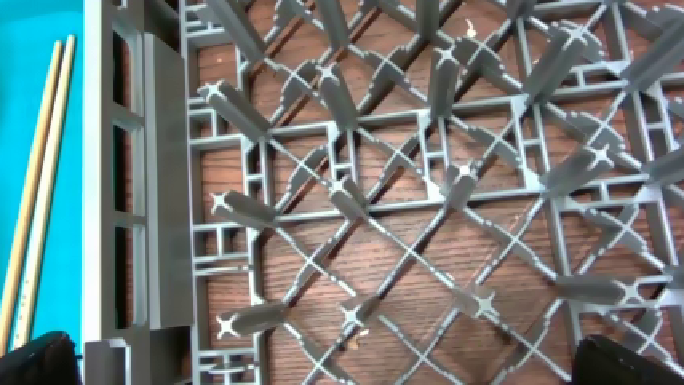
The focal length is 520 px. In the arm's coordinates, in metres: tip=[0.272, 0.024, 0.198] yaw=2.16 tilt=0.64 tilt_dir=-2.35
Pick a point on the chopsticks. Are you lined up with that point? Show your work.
Chopsticks: at (40, 190)
Spot straight below the gripper: (378, 303)
Offset right in the image ≈ -0.220 m
Offset up in the image ≈ 0.067 m
Image right, in the arm's axes = (cos(yaw), sin(yaw)) = (cos(2.16), sin(2.16)) = (-0.556, 0.831)
Image up, in the arm's axes = (-sin(yaw), cos(yaw)) = (-0.831, -0.556)
Move = offset right × image right + offset up × image up = -0.220 × (-0.556, 0.831) + 0.067 × (-0.831, -0.556) = (0.067, -0.220) m
New position = tip + move = (0.272, 0.024) + (0.067, -0.220) = (0.339, -0.196) m
Distance to move = √(0.067² + (-0.220)²) = 0.230 m
Lined up (within 0.02 m)? 0.230 ≥ 0.02, so no
